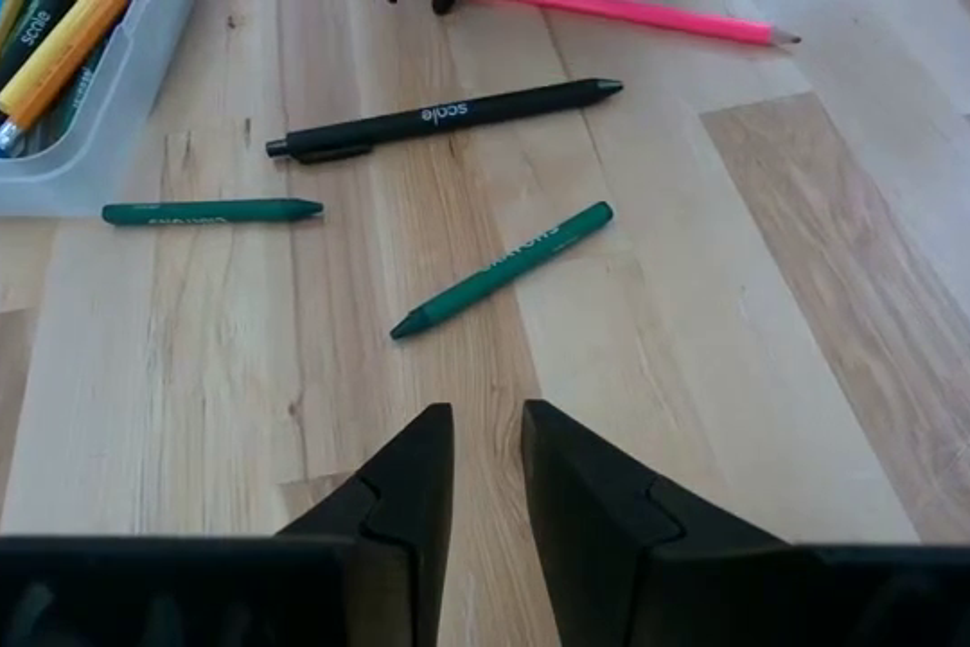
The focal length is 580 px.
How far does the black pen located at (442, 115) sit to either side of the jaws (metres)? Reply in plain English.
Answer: About 0.009m left, I think.
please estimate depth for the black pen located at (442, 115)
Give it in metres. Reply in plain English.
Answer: Close to 0.232m.
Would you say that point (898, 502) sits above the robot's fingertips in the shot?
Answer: No.
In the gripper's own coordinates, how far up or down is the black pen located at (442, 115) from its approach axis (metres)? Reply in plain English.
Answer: It's 0.056m up in the gripper's frame.
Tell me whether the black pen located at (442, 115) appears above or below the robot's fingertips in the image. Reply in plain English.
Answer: In the image, the black pen located at (442, 115) is above the robot's fingertips.
